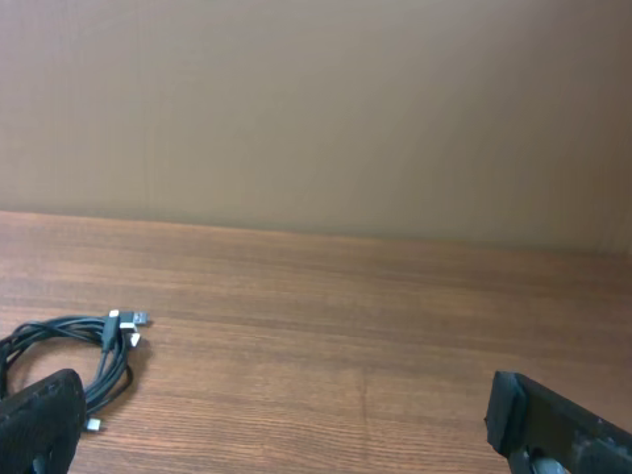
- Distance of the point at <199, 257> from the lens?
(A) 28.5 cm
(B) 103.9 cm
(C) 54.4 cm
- (C)
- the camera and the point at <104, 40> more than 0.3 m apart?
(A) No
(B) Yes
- (B)
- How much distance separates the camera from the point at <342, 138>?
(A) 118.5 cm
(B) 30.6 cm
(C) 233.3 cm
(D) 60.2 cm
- (D)
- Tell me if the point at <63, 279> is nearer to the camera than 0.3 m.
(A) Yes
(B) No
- (B)
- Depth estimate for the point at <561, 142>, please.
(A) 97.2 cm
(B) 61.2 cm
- (B)
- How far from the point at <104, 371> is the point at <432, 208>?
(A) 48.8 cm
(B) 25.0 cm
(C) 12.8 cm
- (A)
